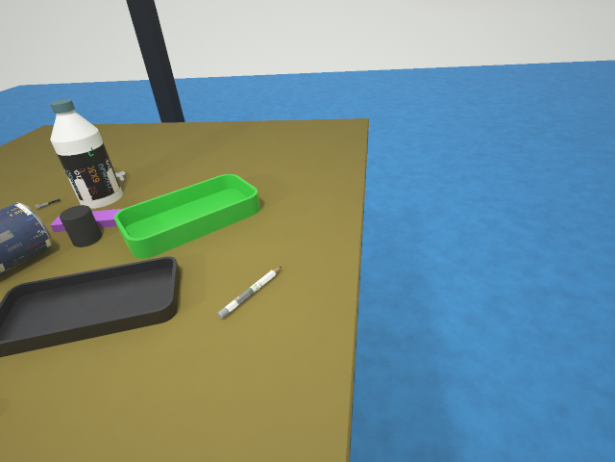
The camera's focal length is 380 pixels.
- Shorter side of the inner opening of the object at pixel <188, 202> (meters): 0.10
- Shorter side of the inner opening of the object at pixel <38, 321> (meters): 0.09
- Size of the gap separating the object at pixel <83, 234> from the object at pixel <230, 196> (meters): 0.03
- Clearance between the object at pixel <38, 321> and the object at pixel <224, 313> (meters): 0.05
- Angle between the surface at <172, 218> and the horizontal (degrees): 0
